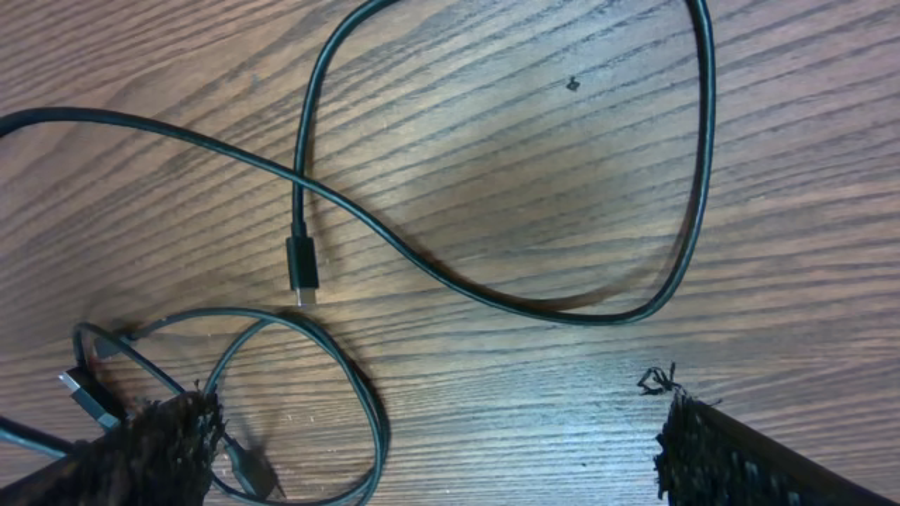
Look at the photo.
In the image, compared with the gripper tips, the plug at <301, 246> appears higher.
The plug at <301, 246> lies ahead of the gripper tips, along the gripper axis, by 11.3 centimetres.
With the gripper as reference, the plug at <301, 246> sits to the left.
